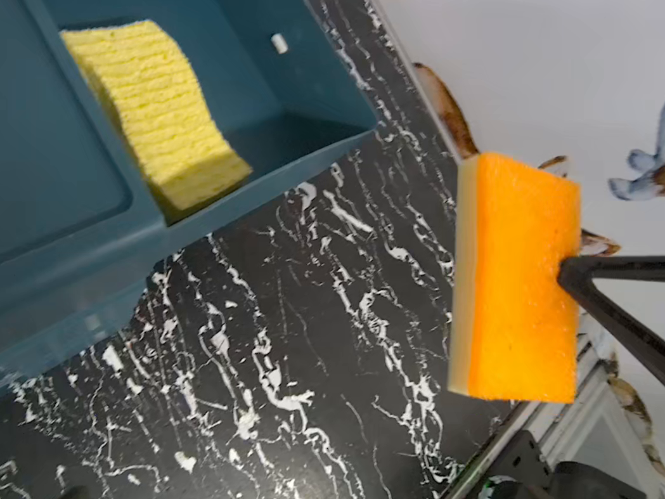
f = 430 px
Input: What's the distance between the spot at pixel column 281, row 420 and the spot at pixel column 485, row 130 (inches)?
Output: 20.0 inches.
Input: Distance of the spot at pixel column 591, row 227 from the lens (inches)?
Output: 23.8 inches.
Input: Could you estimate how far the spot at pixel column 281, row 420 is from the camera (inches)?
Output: 15.4 inches.
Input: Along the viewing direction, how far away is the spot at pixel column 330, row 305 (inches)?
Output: 17.8 inches.
